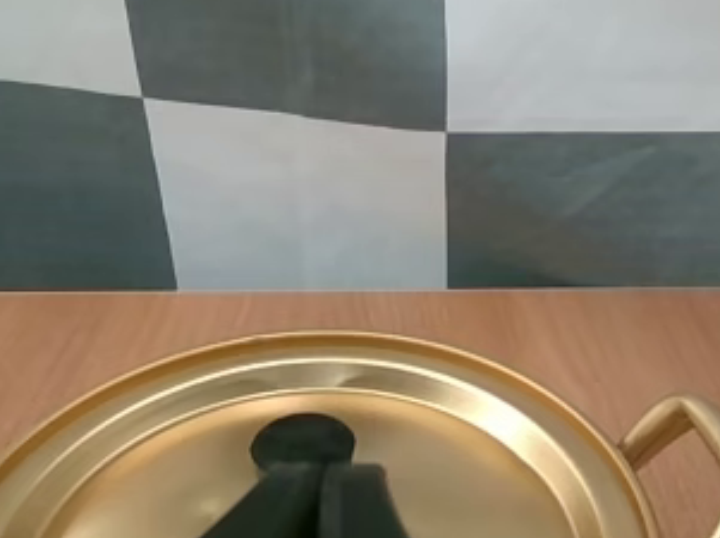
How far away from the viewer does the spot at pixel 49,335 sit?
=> The distance between the lens and the spot at pixel 49,335 is 17.5 in.
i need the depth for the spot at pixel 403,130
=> In this image, the depth of the spot at pixel 403,130 is roughly 17.8 in.
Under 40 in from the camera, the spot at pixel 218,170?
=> Yes
